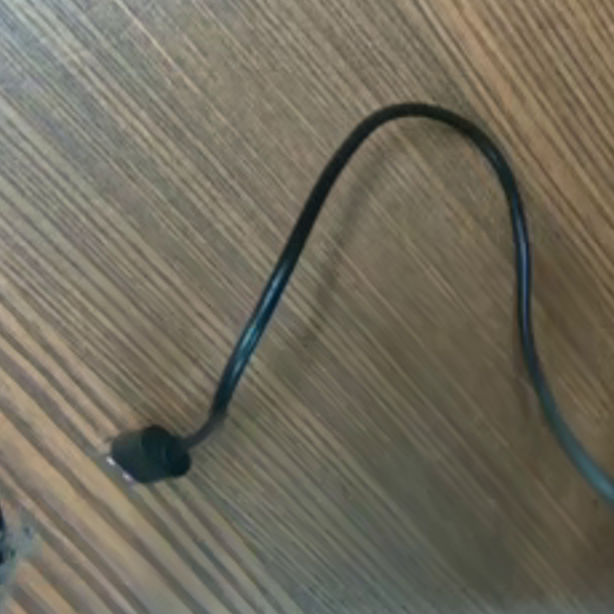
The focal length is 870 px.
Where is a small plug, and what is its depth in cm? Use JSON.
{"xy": [150, 452], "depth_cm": 22.3}
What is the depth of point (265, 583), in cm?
23.7
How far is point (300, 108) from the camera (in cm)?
21.7
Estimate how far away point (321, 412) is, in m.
0.232
